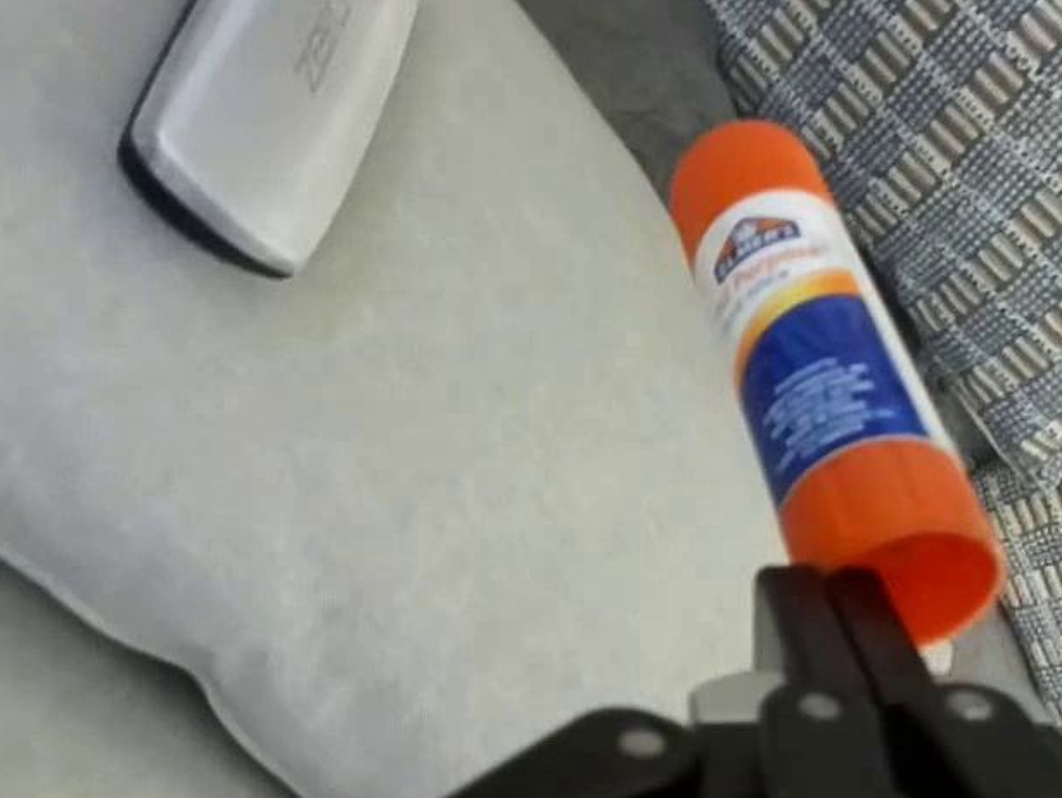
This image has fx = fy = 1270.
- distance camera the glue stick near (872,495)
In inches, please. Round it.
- 7 in
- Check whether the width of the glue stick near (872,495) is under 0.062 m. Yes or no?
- Yes
